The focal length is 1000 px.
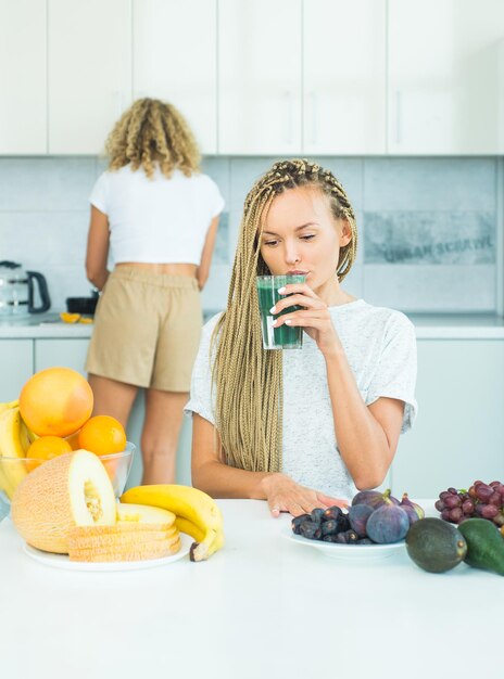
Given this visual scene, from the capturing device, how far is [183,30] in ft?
11.3

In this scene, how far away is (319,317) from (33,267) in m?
2.46

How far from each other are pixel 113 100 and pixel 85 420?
2313 mm

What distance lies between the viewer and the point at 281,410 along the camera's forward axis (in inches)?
69.9

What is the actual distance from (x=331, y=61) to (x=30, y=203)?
126 cm

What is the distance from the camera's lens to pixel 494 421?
328 centimetres

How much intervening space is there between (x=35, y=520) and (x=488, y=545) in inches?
20.5

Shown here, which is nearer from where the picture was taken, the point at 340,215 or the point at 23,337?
the point at 340,215

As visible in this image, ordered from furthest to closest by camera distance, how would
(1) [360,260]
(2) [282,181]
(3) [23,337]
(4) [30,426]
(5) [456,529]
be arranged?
(1) [360,260]
(3) [23,337]
(2) [282,181]
(4) [30,426]
(5) [456,529]

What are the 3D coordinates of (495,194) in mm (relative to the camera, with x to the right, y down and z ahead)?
(937, -557, 3832)

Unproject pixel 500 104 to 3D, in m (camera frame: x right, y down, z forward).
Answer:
(0.86, -0.82, 3.47)

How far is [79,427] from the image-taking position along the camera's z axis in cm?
137

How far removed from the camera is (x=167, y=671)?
87cm

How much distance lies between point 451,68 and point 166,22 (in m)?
1.00

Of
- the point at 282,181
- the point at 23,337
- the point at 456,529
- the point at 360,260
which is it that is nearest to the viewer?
the point at 456,529

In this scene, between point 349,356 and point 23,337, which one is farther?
point 23,337

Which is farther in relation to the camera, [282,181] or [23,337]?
[23,337]

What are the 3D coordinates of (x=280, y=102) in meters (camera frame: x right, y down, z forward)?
(0.10, -0.83, 3.47)

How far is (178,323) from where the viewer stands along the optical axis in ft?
10.2

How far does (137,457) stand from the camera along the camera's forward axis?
3.26 m

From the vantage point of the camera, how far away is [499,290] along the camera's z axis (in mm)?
3838

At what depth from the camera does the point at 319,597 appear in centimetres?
105

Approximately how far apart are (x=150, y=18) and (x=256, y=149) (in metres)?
0.58
